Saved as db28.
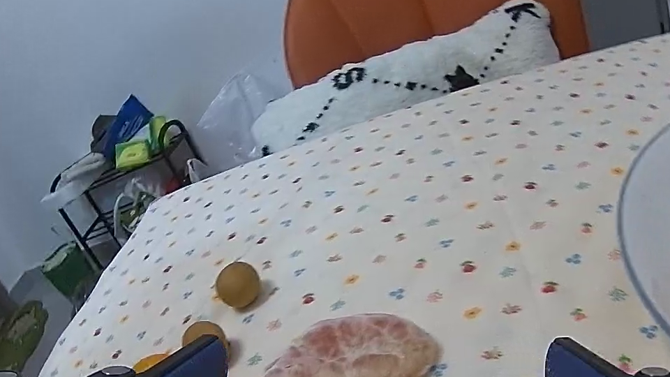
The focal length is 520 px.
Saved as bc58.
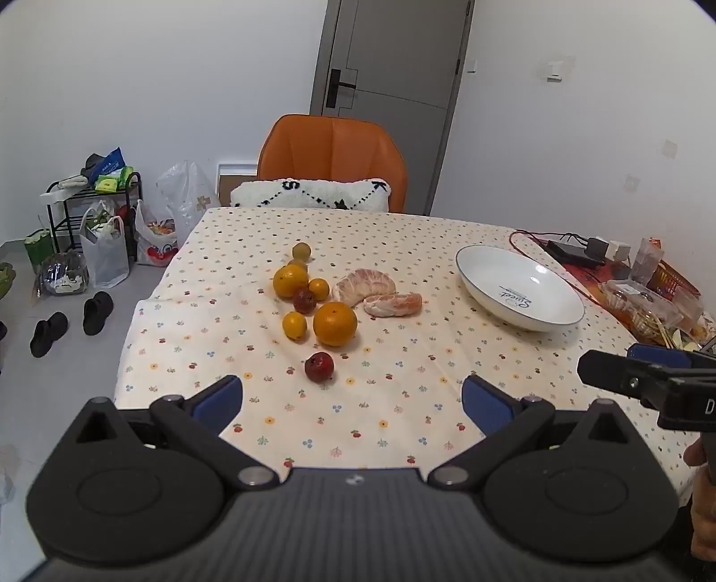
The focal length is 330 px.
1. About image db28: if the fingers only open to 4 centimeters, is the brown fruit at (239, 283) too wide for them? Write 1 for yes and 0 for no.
0
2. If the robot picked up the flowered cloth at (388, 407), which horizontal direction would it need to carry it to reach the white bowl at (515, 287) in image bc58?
right
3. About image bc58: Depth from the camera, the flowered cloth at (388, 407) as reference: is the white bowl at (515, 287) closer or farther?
farther
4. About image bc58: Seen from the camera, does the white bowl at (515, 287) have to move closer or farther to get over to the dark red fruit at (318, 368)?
closer
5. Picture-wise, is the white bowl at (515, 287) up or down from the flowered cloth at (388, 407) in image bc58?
up
